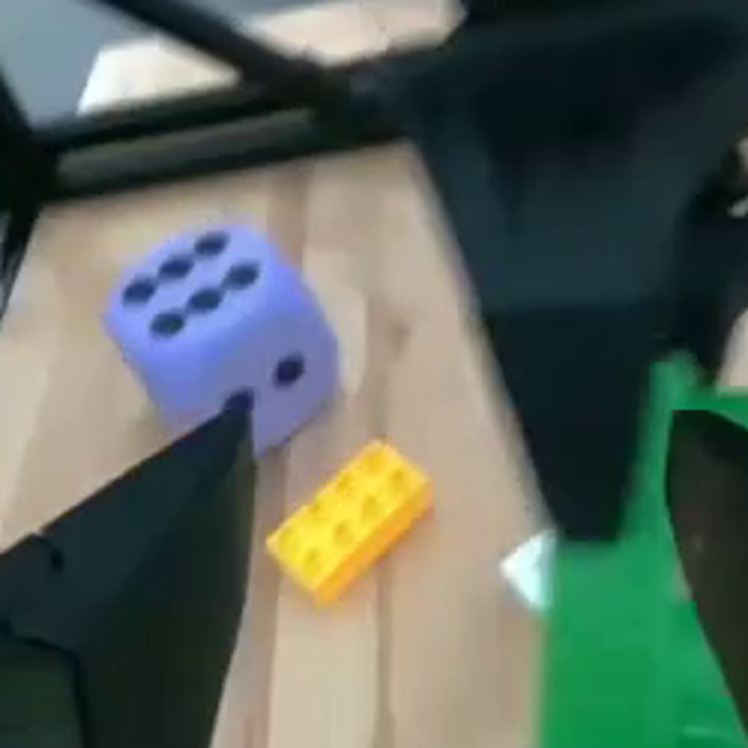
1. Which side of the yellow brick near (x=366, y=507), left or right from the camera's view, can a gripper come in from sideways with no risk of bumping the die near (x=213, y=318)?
right
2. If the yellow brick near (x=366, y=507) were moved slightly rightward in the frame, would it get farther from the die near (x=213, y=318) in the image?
yes
